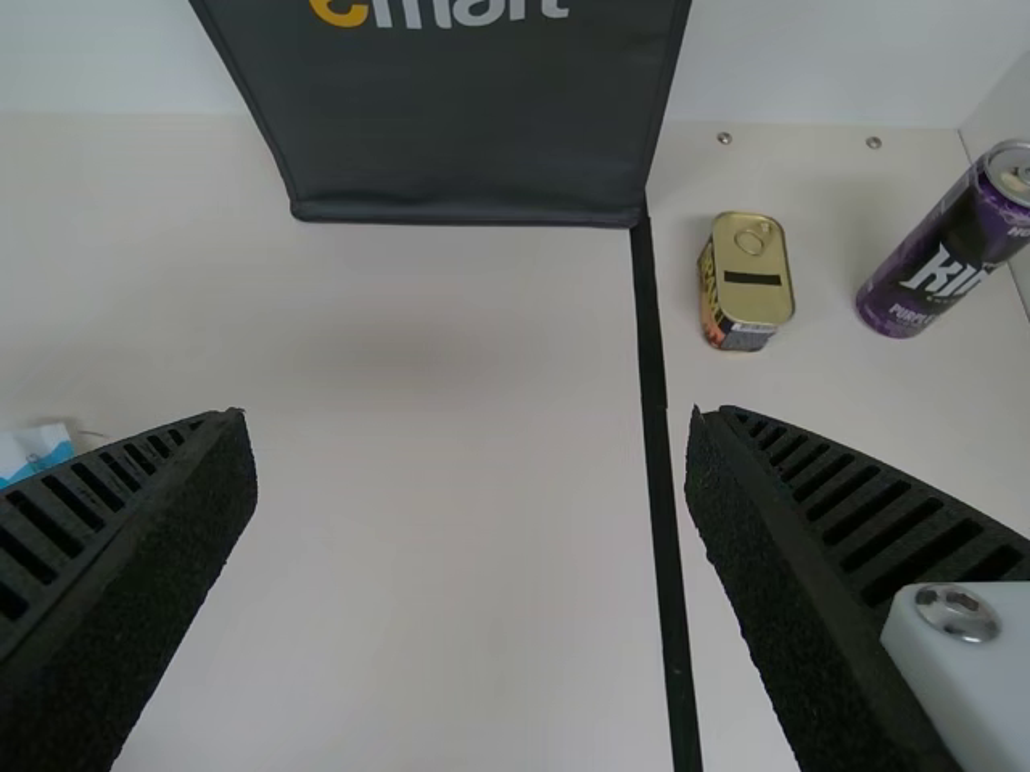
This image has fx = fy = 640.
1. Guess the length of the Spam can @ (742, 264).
110 mm
